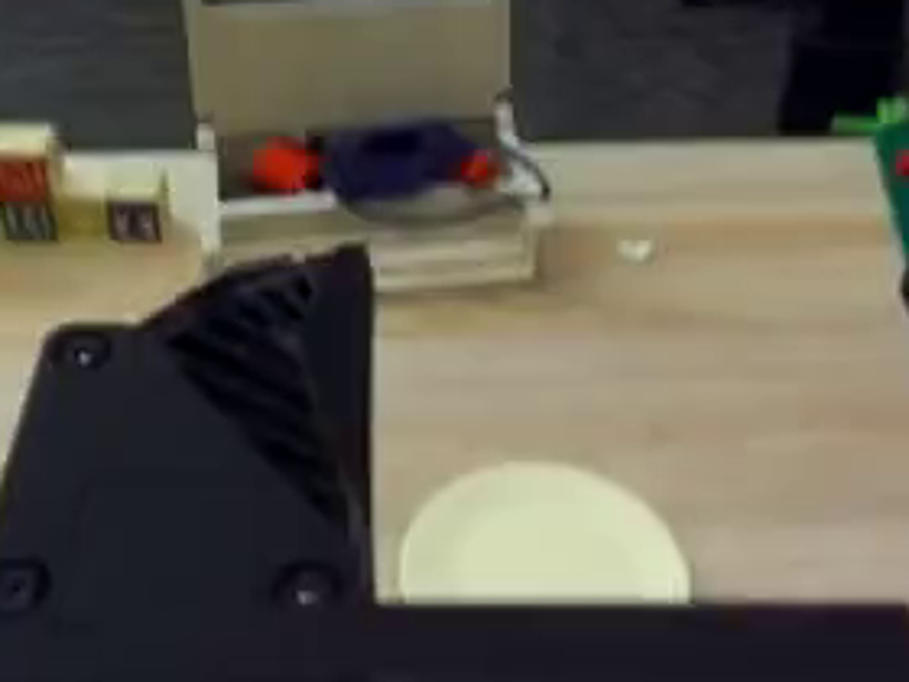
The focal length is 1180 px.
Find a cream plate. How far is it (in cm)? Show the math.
Location: (543, 537)
Opposite edges: (404, 532), (673, 532)
Apparent span = 673 - 404 = 269 px
Actual span ≈ 11.2 cm
Depth = focal length * actual span / apparent span = 1180 * 11.2 / 269 = 49.1 cm
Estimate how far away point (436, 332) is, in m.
0.614
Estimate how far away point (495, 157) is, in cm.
67.0
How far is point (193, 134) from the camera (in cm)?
254.5
